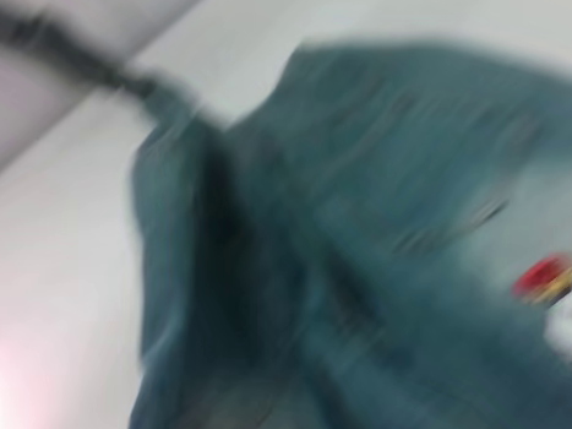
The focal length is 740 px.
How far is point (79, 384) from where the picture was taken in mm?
514

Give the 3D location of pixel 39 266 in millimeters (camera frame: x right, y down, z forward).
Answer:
(-215, 45, 667)

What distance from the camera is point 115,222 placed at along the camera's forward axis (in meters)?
0.65

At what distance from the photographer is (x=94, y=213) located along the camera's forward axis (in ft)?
2.24

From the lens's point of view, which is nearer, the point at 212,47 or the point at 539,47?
the point at 539,47

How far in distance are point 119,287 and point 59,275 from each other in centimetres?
9.1

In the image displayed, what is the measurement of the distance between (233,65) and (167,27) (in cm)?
19.0

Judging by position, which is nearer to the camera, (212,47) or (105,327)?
(105,327)

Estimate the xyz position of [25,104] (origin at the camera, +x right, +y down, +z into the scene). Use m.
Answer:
(-0.295, -0.125, 0.860)

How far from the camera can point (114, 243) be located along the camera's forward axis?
0.62m

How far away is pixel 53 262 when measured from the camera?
0.66 m

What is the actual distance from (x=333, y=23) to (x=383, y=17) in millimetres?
61

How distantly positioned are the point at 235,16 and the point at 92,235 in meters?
0.32

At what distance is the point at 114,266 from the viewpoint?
59.9cm

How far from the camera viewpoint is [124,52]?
0.88 meters

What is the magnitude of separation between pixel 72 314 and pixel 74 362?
0.182 ft

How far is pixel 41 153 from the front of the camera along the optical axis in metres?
0.87

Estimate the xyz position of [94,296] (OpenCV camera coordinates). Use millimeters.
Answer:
(-147, 63, 584)

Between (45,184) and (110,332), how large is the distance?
0.31 metres

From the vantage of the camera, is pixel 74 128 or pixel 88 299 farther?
pixel 74 128

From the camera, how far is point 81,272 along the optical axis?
2.040ft
